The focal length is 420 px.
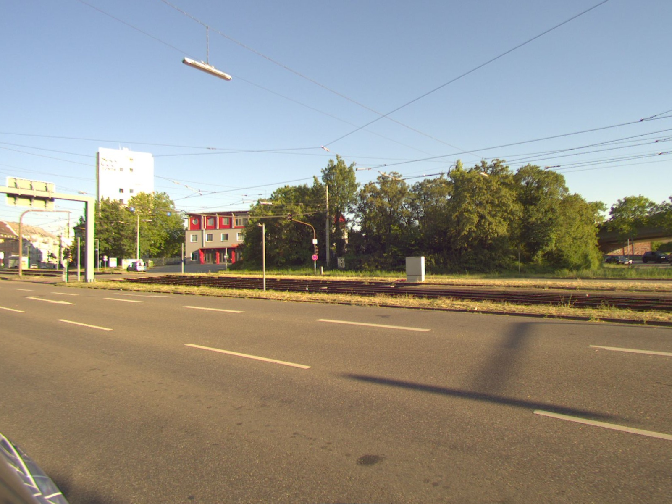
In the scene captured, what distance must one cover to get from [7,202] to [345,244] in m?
35.6

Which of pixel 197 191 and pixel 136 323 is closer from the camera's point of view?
pixel 136 323

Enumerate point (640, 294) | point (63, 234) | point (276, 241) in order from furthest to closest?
point (276, 241), point (63, 234), point (640, 294)

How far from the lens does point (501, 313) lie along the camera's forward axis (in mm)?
10922

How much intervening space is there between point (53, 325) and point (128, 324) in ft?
5.76

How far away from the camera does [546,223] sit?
40905mm

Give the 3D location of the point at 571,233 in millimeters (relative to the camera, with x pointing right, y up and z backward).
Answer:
(26828, 2082, -46757)

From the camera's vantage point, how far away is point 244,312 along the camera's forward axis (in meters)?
12.4

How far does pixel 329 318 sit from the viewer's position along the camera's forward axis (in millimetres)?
10785

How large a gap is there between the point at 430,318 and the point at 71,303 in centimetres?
1366

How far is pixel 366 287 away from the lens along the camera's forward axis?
81.0 feet

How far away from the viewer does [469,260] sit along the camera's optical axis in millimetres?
41869

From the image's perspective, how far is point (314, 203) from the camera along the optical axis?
58.3 m

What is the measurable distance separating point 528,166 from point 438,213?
10.3 metres

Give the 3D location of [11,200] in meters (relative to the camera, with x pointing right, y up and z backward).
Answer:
(-20.43, 3.13, -27.18)

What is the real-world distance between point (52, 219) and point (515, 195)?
45230 mm

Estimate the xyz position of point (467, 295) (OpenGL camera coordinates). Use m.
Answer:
(5.58, -1.76, -17.54)

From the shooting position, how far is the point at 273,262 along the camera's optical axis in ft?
187

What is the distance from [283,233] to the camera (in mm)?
56519

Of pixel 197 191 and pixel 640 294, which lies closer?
pixel 640 294

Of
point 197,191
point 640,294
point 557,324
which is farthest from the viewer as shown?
point 197,191

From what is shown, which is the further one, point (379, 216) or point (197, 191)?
point (379, 216)

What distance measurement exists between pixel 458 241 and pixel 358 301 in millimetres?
29457
